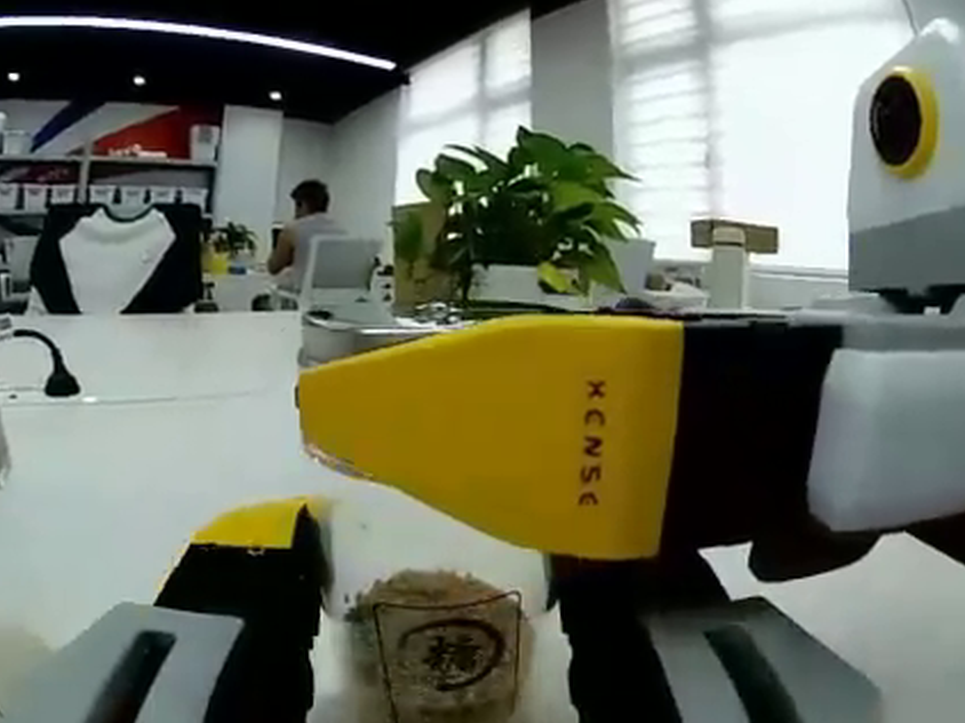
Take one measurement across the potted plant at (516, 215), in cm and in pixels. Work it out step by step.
Real size ≈ 29.9 cm
Opposite edges: (441, 225), (616, 203)
Size in pixels = √((616 − 441)² + (225 − 203)²) = 176 px
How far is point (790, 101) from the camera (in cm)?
158.7
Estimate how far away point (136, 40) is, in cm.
344.1
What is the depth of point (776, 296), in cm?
166.8
